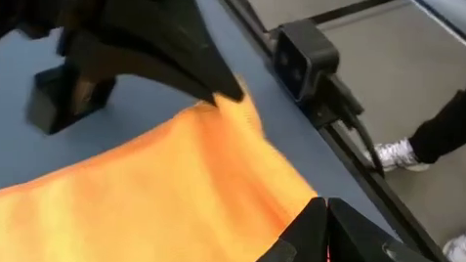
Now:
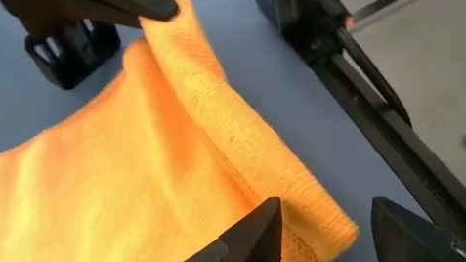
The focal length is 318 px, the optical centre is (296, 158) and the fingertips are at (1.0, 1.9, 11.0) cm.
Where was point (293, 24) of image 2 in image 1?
[309, 99]
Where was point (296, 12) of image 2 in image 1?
[314, 91]
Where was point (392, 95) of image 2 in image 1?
[378, 161]
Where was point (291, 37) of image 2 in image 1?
[304, 107]
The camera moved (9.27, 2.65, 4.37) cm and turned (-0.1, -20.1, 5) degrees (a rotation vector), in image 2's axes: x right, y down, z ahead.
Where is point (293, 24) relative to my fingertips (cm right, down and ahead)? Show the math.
In image 1: (309, 99)
Lens distortion: small
With the camera's turn undone = (309, 99) rotated by (0.1, 20.1, -5) degrees = (421, 88)
Disparity in x = 421 − 293 = 128 px
Pixels from centre = 421 − 296 = 125 px
Depth = (focal length × move right − pixels from centre × move ahead) / disparity = (318 × 9.27 − 125 × 4.37) / 128 = (2947.86 − 546.25) / 128 = 2401.61 / 128 = 18.8 cm
Right of the camera = (x − centre x) × depth / focal length = (293 − 296) × 18.8 / 318 = -0.2 cm
Down from the camera = (y − centre y) × depth / focal length = (24 − 158) × 18.8 / 318 = -7.9 cm
From the fingertips = (right, down, depth) − fingertips = (-0.2, -7.9, 18.8) − (1.0, 1.9, 11.0) = (-1.2, -9.8, 7.8) cm
Between the fingers? no
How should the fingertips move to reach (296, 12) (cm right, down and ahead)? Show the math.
In image 1: (314, 91)
Lens distortion: small
With the camera's turn undone = (314, 91) rotated by (0.1, 20.1, -5) degrees = (426, 78)
Disparity in x = 426 − 296 = 130 px
Pixels from centre = 426 − 296 = 130 px
Depth = (focal length × move right − pixels from centre × move ahead) / disparity = (318 × 9.27 − 130 × 4.37) / 130 = (2947.86 − 568.1) / 130 = 2379.76 / 130 = 18.3 cm
Right of the camera = (x − centre x) × depth / focal length = (296 − 296) × 18.3 / 318 = 0.0 cm
Down from the camera = (y − centre y) × depth / focal length = (12 − 158) × 18.3 / 318 = -8.4 cm
From the fingertips = (right, down, depth) − fingertips = (0.0, -8.4, 18.3) − (1.0, 1.9, 11.0) = (-1.0, -10.3, 7.3) cm
Between the fingers? no
